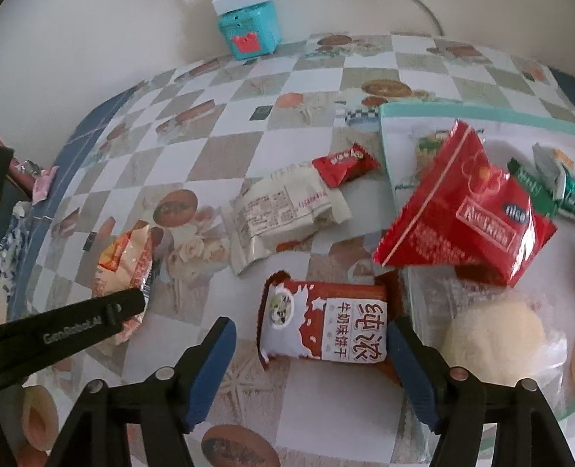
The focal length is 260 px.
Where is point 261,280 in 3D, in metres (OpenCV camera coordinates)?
(-0.017, 0.031, 0.170)

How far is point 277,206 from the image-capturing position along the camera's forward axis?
172 mm

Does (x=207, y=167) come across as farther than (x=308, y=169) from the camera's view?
Yes

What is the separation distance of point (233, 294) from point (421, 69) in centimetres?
32.3

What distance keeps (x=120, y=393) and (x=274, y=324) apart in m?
0.083

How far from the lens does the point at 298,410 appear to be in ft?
0.409

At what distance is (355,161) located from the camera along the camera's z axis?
0.178 meters

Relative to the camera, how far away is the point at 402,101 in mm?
221

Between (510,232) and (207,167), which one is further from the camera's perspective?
(207,167)

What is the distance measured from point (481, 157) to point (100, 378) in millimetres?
303

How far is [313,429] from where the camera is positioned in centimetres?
11.7

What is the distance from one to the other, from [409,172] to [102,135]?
0.530m

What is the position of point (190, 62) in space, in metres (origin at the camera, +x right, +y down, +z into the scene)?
(-0.206, -0.354, 0.436)

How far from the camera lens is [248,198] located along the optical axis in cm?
18.3

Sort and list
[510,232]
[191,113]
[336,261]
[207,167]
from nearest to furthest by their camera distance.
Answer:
[510,232]
[336,261]
[207,167]
[191,113]

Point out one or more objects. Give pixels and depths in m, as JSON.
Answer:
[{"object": "glossy red triangular snack bag", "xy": [467, 206], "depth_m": 0.087}]

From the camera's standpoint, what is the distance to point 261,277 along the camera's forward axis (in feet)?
0.560

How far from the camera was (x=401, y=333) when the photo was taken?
0.298 ft
